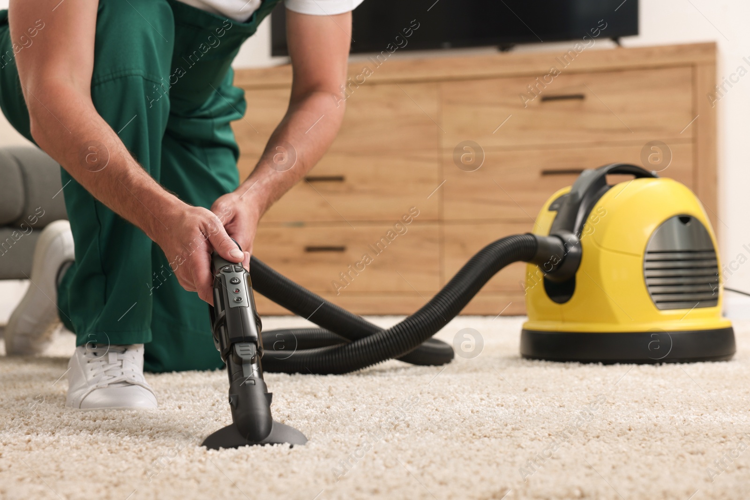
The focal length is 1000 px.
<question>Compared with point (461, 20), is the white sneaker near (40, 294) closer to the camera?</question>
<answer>Yep.</answer>
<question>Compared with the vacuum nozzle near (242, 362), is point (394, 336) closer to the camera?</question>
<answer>Nope.</answer>
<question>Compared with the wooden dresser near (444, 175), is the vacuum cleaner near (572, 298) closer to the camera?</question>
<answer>Yep.</answer>
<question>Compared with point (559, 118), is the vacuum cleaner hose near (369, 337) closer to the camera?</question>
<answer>Yep.</answer>
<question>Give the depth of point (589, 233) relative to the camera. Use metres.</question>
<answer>1.774 metres.</answer>
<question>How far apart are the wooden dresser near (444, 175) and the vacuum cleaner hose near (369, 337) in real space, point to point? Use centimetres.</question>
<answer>137.7 centimetres.</answer>
